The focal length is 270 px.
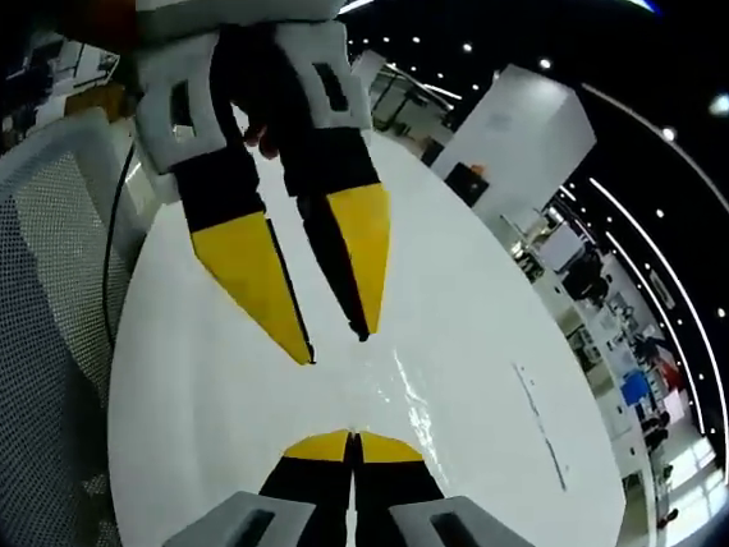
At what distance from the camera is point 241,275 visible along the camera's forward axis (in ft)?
0.24

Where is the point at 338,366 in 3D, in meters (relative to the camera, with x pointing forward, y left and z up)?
(0.255, 0.026, -0.091)

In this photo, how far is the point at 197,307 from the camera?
214mm

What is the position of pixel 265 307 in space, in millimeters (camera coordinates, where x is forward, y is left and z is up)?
(75, 29, -10)

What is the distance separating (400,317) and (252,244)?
1.014 ft

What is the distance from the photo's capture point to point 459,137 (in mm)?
2943

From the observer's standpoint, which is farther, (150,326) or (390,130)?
(390,130)

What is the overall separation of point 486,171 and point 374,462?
328.1 centimetres

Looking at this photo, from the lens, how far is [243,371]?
0.20m

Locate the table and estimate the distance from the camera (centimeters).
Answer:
[478, 357], 40.0 centimeters

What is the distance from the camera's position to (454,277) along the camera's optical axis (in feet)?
1.84

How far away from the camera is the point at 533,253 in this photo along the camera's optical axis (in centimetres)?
220.7

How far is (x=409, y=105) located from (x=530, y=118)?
10.656 feet

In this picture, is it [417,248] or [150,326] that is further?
[417,248]

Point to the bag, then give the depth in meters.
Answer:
(383, 389), 0.262 meters

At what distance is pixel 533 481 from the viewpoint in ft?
0.86

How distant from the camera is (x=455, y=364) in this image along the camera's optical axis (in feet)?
1.16

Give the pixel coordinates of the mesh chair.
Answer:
[18,331]

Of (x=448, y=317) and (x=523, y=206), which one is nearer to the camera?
(x=448, y=317)

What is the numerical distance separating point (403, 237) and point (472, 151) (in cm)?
294.9
